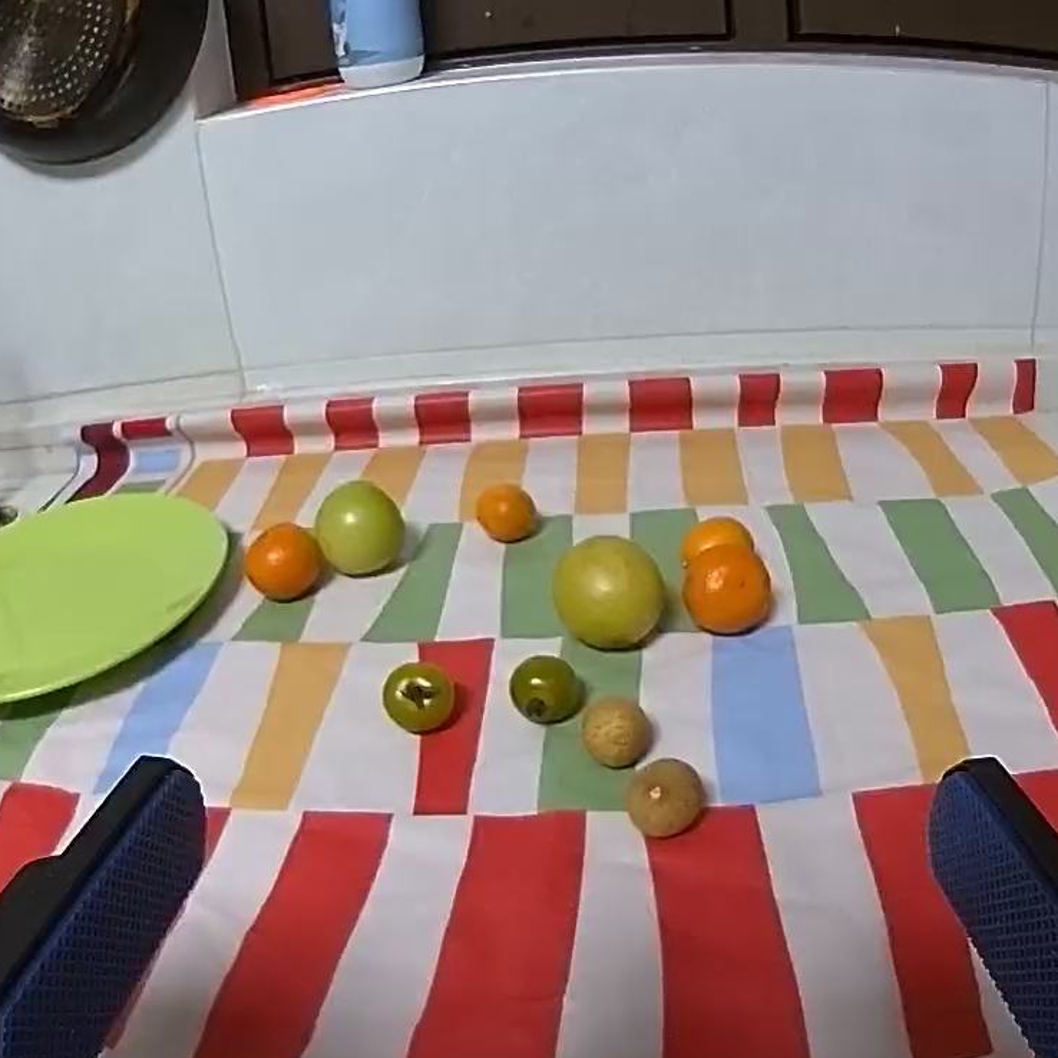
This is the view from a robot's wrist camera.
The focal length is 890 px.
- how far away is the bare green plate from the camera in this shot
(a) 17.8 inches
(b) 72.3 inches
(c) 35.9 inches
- a
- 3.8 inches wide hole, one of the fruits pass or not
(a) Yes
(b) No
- a
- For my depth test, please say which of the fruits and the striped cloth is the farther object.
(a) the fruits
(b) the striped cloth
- a
